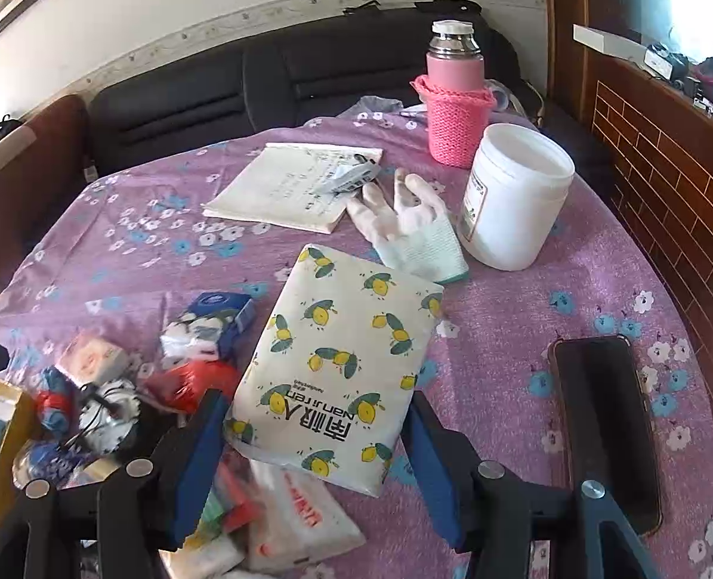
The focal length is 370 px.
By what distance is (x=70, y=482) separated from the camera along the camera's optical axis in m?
0.190

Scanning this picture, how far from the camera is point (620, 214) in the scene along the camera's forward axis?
89.5 centimetres

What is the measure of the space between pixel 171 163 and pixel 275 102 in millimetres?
800

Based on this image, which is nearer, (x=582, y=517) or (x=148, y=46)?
(x=582, y=517)

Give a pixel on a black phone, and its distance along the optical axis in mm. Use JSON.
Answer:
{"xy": [605, 427], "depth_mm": 202}

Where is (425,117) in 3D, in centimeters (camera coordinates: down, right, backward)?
(-26.6, 11.3, -51.9)

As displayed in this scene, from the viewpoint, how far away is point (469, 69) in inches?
13.69

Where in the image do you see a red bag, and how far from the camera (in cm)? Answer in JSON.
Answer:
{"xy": [193, 385], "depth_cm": 22.3}

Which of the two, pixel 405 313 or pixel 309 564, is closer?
pixel 405 313

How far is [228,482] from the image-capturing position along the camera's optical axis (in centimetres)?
18.1

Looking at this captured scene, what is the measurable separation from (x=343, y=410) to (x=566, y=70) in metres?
1.575

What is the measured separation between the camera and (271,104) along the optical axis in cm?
123.2

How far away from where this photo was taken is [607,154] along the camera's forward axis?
88.0cm

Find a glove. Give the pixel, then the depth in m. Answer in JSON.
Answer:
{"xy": [414, 230], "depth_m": 0.322}

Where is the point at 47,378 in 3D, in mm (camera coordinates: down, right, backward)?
(85, -297, -254)

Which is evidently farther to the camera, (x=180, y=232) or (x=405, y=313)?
(x=180, y=232)

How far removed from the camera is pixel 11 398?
0.827ft

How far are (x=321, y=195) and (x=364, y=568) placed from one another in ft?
1.256

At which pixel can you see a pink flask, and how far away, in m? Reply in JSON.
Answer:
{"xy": [456, 111], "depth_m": 0.380}

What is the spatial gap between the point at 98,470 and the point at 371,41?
1.446 metres

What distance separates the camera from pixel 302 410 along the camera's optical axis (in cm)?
10.6

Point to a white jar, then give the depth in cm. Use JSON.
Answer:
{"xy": [515, 200], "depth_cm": 25.7}

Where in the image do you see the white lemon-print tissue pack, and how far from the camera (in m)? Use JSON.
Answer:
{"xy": [342, 355], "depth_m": 0.114}
